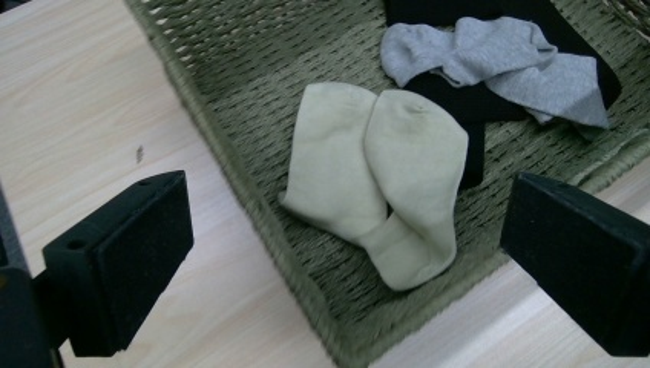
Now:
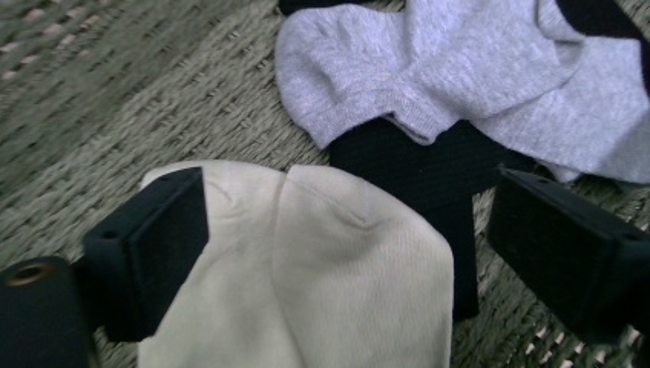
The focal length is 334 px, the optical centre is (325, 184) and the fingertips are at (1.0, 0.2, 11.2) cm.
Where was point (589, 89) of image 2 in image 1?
[557, 72]
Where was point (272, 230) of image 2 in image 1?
[369, 118]
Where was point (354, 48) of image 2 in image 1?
[425, 39]
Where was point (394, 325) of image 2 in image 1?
[431, 167]
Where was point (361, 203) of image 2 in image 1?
[420, 107]
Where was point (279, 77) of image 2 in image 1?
[382, 52]
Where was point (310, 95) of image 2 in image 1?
[398, 60]
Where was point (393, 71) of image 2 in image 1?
[444, 51]
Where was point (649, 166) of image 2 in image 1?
[595, 117]
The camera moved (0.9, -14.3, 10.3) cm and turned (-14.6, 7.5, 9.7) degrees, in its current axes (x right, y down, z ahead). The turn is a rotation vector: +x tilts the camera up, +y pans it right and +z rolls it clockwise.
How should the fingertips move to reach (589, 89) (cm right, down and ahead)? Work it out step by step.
Match in image 1: (557, 72)
Lens distortion: small
Without the rotation = (557, 72) rotated by (14.6, -7.5, -9.7) degrees = (494, -58)
Parallax in y = -58 - 89 = -147 px
Pixels from centre = -58 - 184 = -242 px
Depth = (focal length * move down - pixels from centre * move ahead) / parallax = (334 * (-14.3) - (-242) * 10.3) / (-147) = (-4776.2 - (-2492.6)) / (-147) = -2283.6 / (-147) = 15.5 cm
Right of the camera ~ 12.4 cm
Down from the camera ~ -4.5 cm
From the fingertips = (right, down, depth) - fingertips = (12.4, -4.5, 15.5) - (1.0, 0.2, 11.2) = (11.4, -4.7, 4.3) cm
Between the fingers? no
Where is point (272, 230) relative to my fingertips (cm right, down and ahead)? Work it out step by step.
Match in image 1: (369, 118)
Lens distortion: small
Without the rotation = (369, 118) rotated by (14.6, -7.5, -9.7) degrees = (307, 20)
Parallax in y = 20 - 230 = -210 px
Pixels from centre = 20 - 184 = -164 px
Depth = (focal length * move down - pixels from centre * move ahead) / parallax = (334 * (-14.3) - (-164) * 10.3) / (-210) = (-4776.2 - (-1689.2)) / (-210) = -3087 / (-210) = 14.7 cm
Right of the camera = (x - centre x) * depth / focal length = (272 - 325) * 14.7 / 334 = -2.3 cm
Down from the camera = (y - centre y) * depth / focal length = (230 - 184) * 14.7 / 334 = 2.0 cm
From the fingertips = (right, down, depth) - fingertips = (-2.3, 2.0, 14.7) - (1.0, 0.2, 11.2) = (-3.3, 1.8, 3.5) cm
Between the fingers? no
